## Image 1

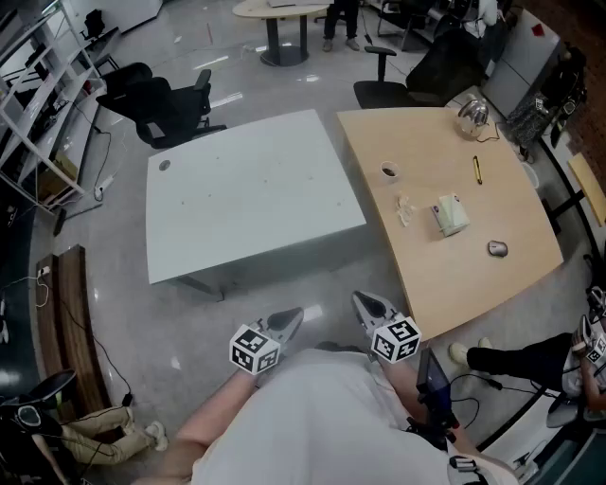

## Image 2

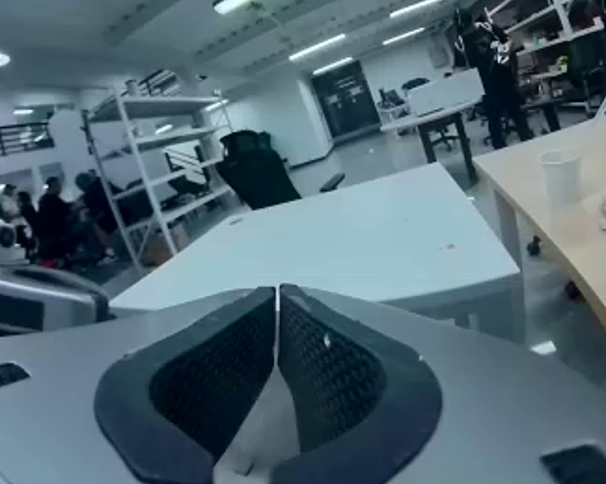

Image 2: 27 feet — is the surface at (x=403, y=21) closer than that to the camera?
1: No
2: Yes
2
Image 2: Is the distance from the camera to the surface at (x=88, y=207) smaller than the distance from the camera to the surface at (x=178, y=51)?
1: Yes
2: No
1
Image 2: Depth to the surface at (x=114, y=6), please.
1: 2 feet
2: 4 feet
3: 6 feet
3
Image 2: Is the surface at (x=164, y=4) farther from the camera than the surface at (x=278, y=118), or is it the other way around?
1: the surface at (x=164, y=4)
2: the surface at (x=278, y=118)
2
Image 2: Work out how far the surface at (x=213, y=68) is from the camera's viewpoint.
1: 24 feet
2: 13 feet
2
